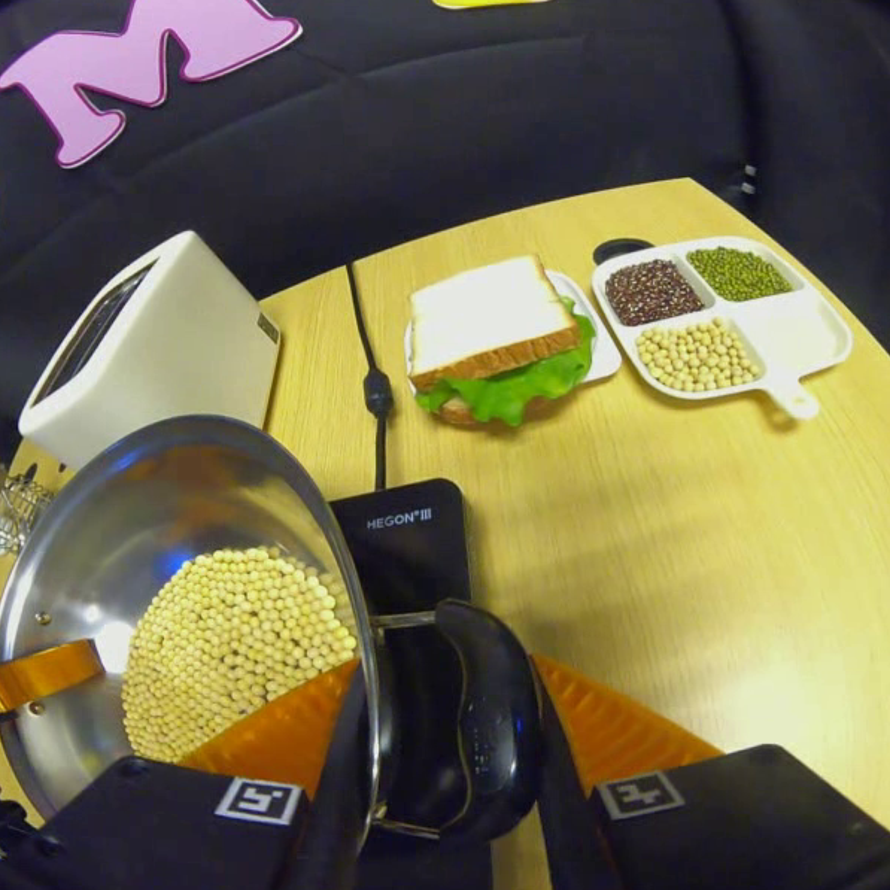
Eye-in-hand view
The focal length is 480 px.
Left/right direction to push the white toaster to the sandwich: right.
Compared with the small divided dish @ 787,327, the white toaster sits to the left in the photo.
